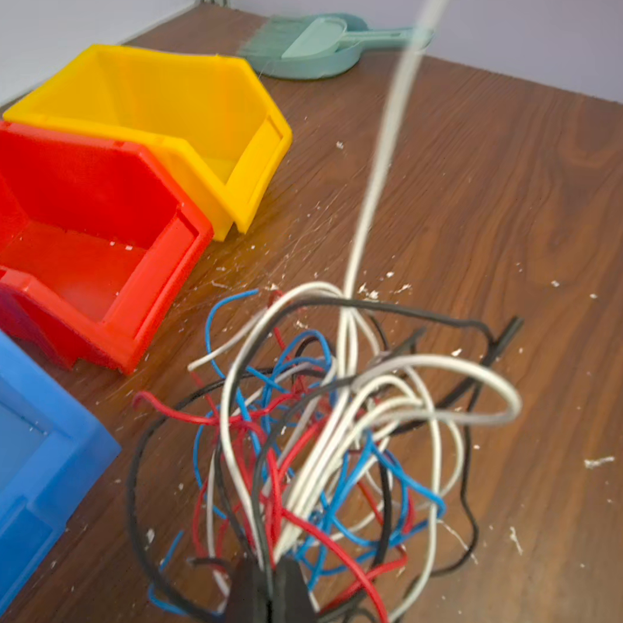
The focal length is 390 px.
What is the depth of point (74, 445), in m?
0.169
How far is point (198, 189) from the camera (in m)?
0.262
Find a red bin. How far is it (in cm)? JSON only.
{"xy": [51, 222], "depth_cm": 33.0}
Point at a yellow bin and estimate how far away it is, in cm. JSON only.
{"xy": [195, 107], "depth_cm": 34.9}
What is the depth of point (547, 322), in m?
0.263
